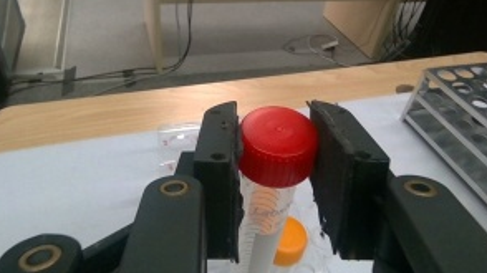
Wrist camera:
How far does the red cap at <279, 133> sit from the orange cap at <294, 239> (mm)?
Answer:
79 millimetres
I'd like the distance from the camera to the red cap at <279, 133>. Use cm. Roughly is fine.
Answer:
10 centimetres
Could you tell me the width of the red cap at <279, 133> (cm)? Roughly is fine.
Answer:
2 centimetres
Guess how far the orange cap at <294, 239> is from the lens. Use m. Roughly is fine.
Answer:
0.16 metres
